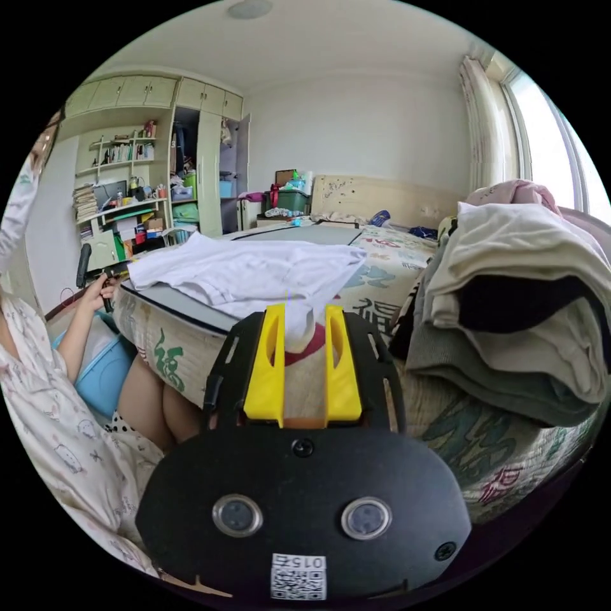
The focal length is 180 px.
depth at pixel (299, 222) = 1.600 metres
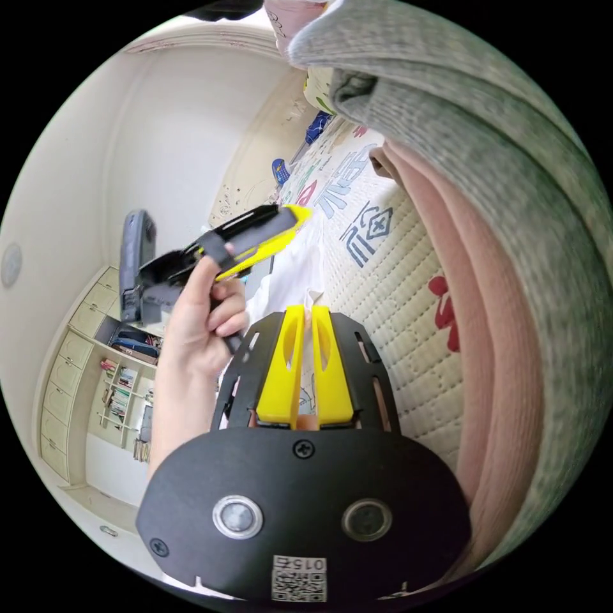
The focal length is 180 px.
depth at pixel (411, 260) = 0.134 metres
